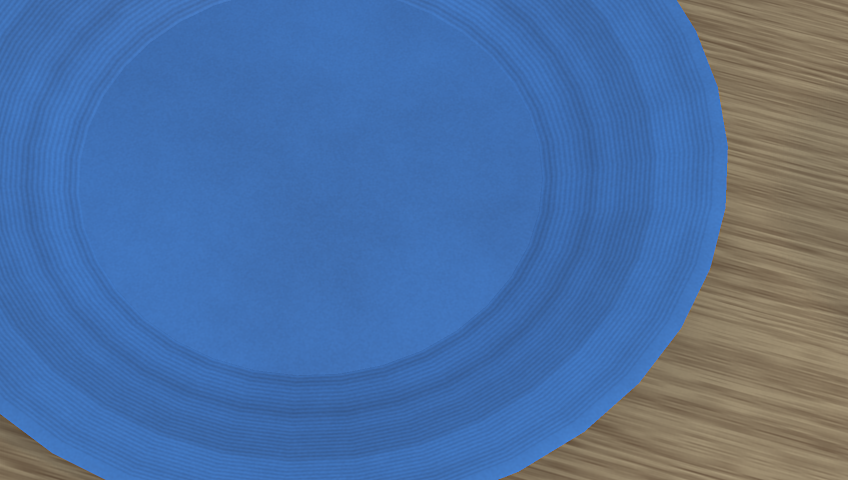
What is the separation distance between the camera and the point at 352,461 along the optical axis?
0.395 meters

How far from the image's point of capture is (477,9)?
470 millimetres

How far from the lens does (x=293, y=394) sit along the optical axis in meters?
0.413

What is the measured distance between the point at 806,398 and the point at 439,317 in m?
0.087

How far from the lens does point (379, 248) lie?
0.436m

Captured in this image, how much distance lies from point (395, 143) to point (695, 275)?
8.4 centimetres

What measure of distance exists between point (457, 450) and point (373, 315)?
46 mm

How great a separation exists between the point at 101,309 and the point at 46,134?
51 mm

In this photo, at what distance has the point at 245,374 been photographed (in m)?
0.417

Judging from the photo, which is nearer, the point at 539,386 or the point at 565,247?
the point at 539,386

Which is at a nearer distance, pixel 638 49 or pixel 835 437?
pixel 835 437

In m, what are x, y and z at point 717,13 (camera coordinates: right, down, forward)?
(0.077, -0.059, 0.481)

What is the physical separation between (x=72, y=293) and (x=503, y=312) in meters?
0.100

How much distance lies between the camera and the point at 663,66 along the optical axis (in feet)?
1.472

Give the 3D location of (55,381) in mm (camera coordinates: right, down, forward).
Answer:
(-81, 31, 402)

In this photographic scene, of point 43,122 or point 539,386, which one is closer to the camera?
point 539,386

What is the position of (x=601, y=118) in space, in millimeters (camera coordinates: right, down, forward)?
(44, -30, 450)

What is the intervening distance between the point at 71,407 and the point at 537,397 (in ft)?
0.333

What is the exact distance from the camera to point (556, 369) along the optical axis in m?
0.408

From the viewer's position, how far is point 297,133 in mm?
452

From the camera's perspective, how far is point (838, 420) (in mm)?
421
